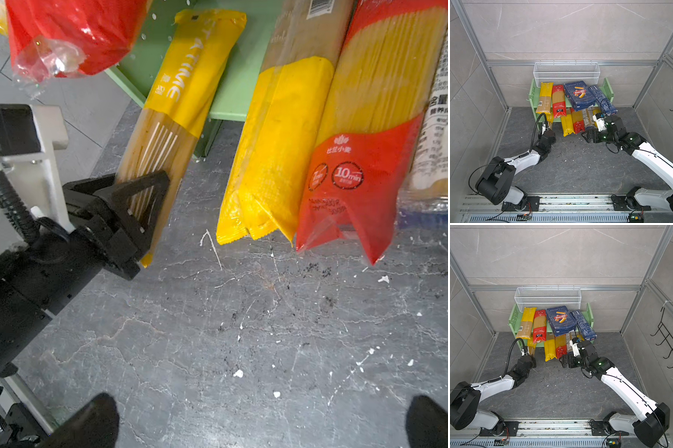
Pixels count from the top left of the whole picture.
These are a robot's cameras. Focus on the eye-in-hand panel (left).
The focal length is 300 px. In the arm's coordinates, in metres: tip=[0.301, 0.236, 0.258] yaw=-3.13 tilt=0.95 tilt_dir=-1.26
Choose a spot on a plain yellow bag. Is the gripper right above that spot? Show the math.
Plain yellow bag: at (280, 156)
Going straight down, the gripper lands at: (354, 386)
Offset right in the picture ~ -0.018 m
Offset up in the picture ~ 0.159 m
Picture right, in the arm's axes = (cos(yaw), sin(yaw)) = (cos(-3.13), sin(-3.13)) = (-1.000, -0.012)
Picture up, in the arm's axes = (-sin(yaw), cos(yaw)) = (0.012, -1.000)
Move = offset right * picture right + offset up * picture up = -0.018 * (-1.000, -0.012) + 0.159 * (0.012, -1.000) = (0.020, -0.159) m
Target = tip + move = (0.301, 0.236) + (0.020, -0.159) = (0.321, 0.077) m
Distance to move = sqrt(0.020**2 + (-0.159)**2) = 0.160 m
Lined up (within 0.02 m)? 0.160 >= 0.02, so no
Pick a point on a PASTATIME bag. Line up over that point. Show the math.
PASTATIME bag: at (188, 73)
Going straight down, the gripper lands at: (354, 386)
Offset right in the picture ~ -0.108 m
Offset up in the picture ~ 0.275 m
Picture right, in the arm's axes = (cos(yaw), sin(yaw)) = (cos(-3.13), sin(-3.13)) = (-1.000, -0.012)
Picture up, in the arm's axes = (-sin(yaw), cos(yaw)) = (0.012, -1.000)
Move = offset right * picture right + offset up * picture up = -0.108 * (-1.000, -0.012) + 0.275 * (0.012, -1.000) = (0.111, -0.274) m
Target = tip + move = (0.301, 0.236) + (0.111, -0.274) = (0.412, -0.038) m
Distance to move = sqrt(0.111**2 + (-0.274)**2) = 0.296 m
Lined up to begin with (within 0.02 m)? 0.296 >= 0.02, so no
